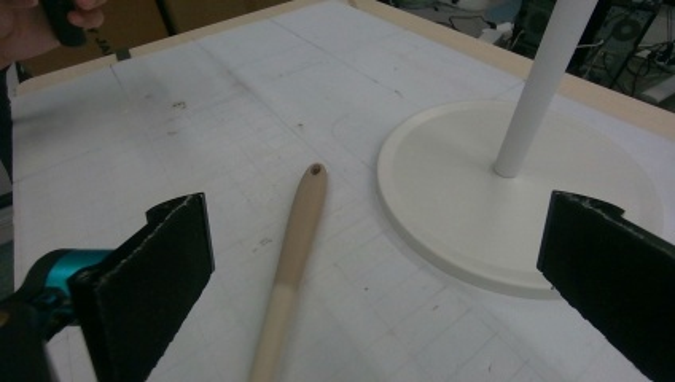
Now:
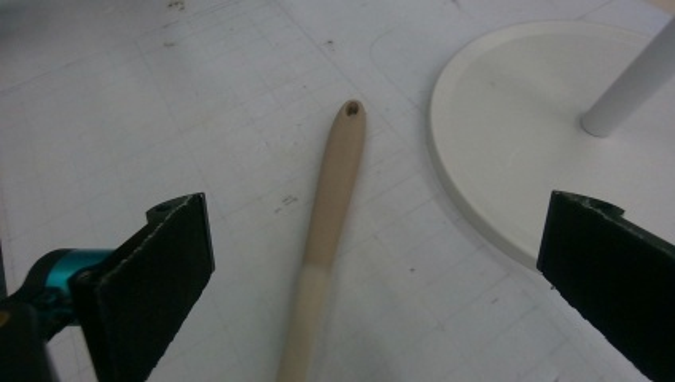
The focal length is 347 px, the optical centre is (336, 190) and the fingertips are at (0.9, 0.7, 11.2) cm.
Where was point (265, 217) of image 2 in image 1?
[244, 255]
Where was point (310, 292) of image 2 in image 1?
[279, 308]
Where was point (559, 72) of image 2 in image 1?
[476, 135]
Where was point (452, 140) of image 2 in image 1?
[395, 187]
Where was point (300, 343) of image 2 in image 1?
[270, 350]
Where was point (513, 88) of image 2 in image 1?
[441, 148]
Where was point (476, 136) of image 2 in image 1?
[414, 183]
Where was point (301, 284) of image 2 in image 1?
[272, 300]
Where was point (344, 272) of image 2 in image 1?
[309, 294]
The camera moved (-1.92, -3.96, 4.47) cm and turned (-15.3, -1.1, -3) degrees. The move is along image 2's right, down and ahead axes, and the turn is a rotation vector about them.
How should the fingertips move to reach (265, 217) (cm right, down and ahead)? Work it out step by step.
Match in image 1: (244, 255)
Lens distortion: small
With the camera's turn undone = (244, 255) rotated by (15.3, 1.1, 3) degrees = (251, 157)
Parallax in y = 157 - 217 = -60 px
Pixels from centre = 157 - 190 = -33 px
Depth = (focal length · move down - pixels from centre · move ahead) / parallax = (347 · (-3.96) - (-33) · 4.47) / (-60) = (-1374.12 - (-147.51)) / (-60) = -1226.61 / (-60) = 20.4 cm
Right of the camera = (x - centre x) · depth / focal length = (265 - 336) · 20.4 / 347 = -4.2 cm
Down from the camera = (y - centre y) · depth / focal length = (217 - 190) · 20.4 / 347 = 1.6 cm
From the fingertips = (right, down, depth) - fingertips = (-4.2, 1.6, 20.4) - (0.9, 0.7, 11.2) = (-5.1, 0.9, 9.2) cm
Between the fingers? no
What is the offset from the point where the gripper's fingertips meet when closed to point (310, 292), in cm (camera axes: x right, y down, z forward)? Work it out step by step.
Match in image 1: (279, 308)
Lens distortion: small
With the camera's turn undone = (279, 308) rotated by (15.3, 1.1, 3) degrees = (285, 208)
Parallax in y = 208 - 292 = -84 px
Pixels from centre = 208 - 190 = 18 px
Depth = (focal length · move down - pixels from centre · move ahead) / parallax = (347 · (-3.96) - 18 · 4.47) / (-84) = (-1374.12 - 80.46) / (-84) = -1454.58 / (-84) = 17.3 cm
Right of the camera = (x - centre x) · depth / focal length = (310 - 336) · 17.3 / 347 = -1.3 cm
Down from the camera = (y - centre y) · depth / focal length = (292 - 190) · 17.3 / 347 = 5.1 cm
From the fingertips = (right, down, depth) - fingertips = (-1.3, 5.1, 17.3) - (0.9, 0.7, 11.2) = (-2.2, 4.4, 6.1) cm
Between the fingers? no
